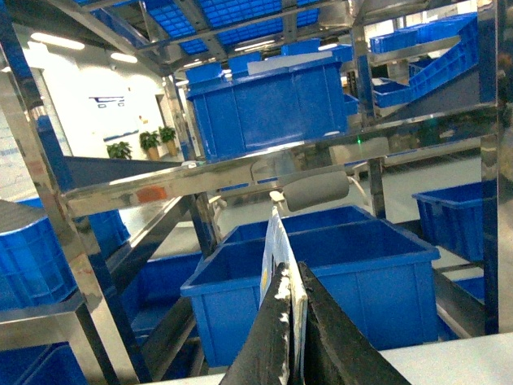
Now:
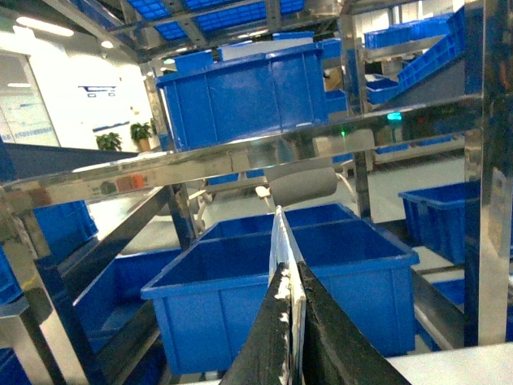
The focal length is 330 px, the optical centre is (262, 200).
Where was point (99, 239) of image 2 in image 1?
[132, 243]
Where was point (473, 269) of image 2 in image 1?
[491, 264]
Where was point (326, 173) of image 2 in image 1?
[338, 177]
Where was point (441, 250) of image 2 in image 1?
[456, 248]
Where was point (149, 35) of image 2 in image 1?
[172, 50]
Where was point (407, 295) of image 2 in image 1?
[429, 288]
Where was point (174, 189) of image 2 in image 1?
[195, 196]
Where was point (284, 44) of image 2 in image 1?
[306, 58]
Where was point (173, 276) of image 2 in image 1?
[206, 275]
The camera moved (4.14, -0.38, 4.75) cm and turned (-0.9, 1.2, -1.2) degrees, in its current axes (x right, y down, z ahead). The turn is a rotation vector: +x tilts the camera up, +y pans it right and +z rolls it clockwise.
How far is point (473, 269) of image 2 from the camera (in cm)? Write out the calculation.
Same point in image 1: (491, 264)
Lens distortion: small
With the camera's turn undone = (491, 264) rotated by (0.9, -1.2, 1.2) degrees = (479, 262)
Disparity in y = 262 - 269 = -7 px, too small to triangulate
Depth by eye: about 45.5 cm
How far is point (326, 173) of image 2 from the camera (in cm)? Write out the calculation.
Same point in image 1: (338, 177)
Lens distortion: small
With the camera's turn undone = (338, 177) rotated by (0.9, -1.2, 1.2) degrees = (331, 173)
Disparity in x = 331 - 326 = 5 px, too small to triangulate
Depth by eye: about 191.3 cm
